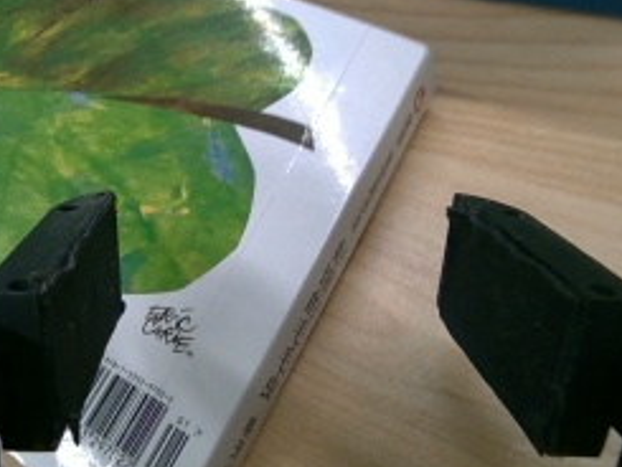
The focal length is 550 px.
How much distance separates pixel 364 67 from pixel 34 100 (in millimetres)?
82

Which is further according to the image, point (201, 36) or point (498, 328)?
point (201, 36)

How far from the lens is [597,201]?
134 mm

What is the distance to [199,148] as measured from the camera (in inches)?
4.85

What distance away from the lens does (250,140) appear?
0.404 feet

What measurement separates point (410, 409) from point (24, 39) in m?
0.13

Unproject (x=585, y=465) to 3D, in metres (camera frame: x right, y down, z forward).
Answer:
(0.049, 0.042, 0.108)

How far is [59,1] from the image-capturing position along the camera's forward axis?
140 mm

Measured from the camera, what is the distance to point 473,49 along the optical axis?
165mm

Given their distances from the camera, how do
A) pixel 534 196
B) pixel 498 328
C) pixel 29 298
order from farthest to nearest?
pixel 534 196 → pixel 498 328 → pixel 29 298

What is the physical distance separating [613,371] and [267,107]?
85mm

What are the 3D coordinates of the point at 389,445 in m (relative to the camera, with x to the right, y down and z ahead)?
(0.015, 0.042, 0.115)

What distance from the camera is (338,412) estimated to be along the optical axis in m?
0.12

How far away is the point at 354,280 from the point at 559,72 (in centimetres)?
8.0

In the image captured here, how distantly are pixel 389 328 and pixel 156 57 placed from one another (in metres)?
0.09

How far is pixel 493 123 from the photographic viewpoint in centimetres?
15.1

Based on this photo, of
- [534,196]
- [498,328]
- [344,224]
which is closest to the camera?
[498,328]

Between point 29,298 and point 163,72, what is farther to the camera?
point 163,72

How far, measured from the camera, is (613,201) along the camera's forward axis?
13.4 centimetres

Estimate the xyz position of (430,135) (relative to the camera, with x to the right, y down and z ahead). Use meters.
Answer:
(0.031, -0.026, 0.152)

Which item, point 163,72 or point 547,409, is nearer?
point 547,409

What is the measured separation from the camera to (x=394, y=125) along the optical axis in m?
0.12

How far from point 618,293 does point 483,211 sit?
2.4cm
